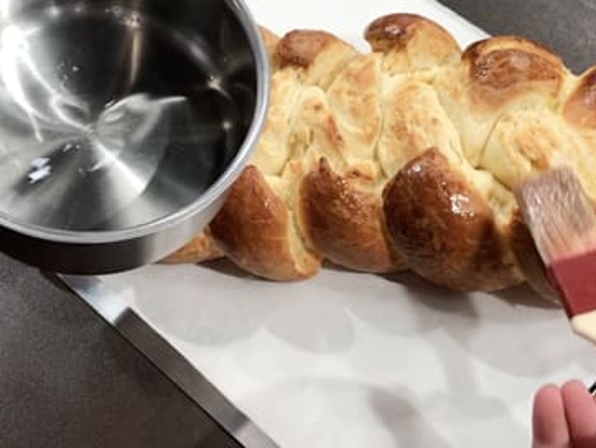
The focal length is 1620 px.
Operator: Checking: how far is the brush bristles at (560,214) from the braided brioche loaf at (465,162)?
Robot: 10.4 cm
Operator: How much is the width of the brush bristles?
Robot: 3.7 cm
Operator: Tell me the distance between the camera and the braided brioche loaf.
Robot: 98.7 cm
